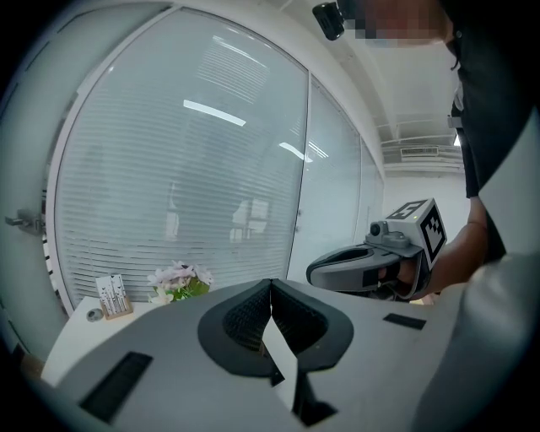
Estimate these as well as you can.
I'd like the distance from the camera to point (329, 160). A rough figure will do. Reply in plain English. 88 cm from the camera.
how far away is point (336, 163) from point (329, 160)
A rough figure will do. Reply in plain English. It's about 12 cm.
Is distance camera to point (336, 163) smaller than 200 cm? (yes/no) Yes
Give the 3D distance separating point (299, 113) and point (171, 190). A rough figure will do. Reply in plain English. Best guess: 82 cm.
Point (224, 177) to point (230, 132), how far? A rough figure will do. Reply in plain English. The distance is about 20 cm.
